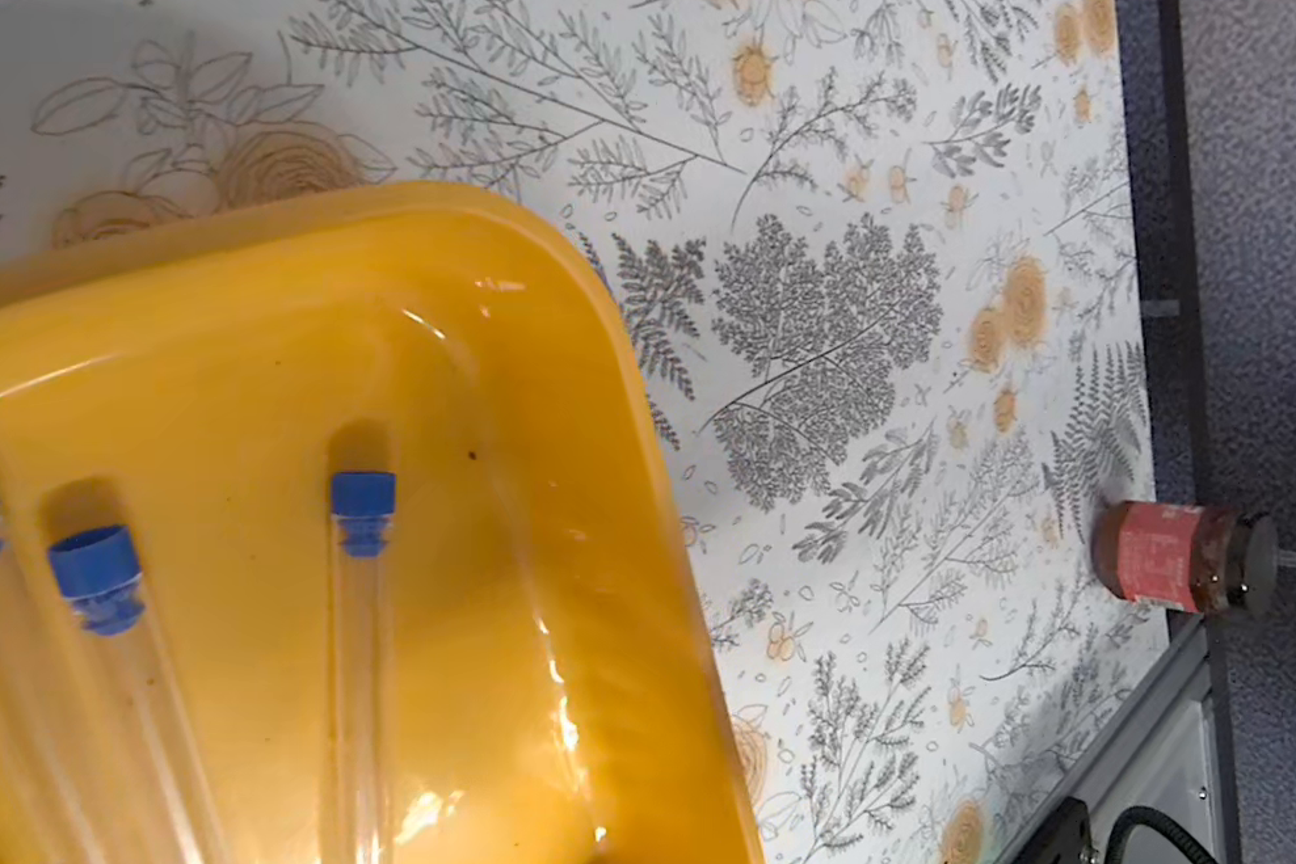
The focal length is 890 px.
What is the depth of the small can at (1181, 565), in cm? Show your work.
Physical size ≈ 5.5 cm
Endpoints: (1179, 609), (1186, 505)
Size in pixels = √((1186 − 1179)² + (609 − 505)²) = 104 px
Distance = focal length × physical size / size in pixels = 890 × 5.5 / 104 = 47.1 cm
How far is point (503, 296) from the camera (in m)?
0.229
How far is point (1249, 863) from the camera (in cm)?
70.9
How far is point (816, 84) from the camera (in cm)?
35.4
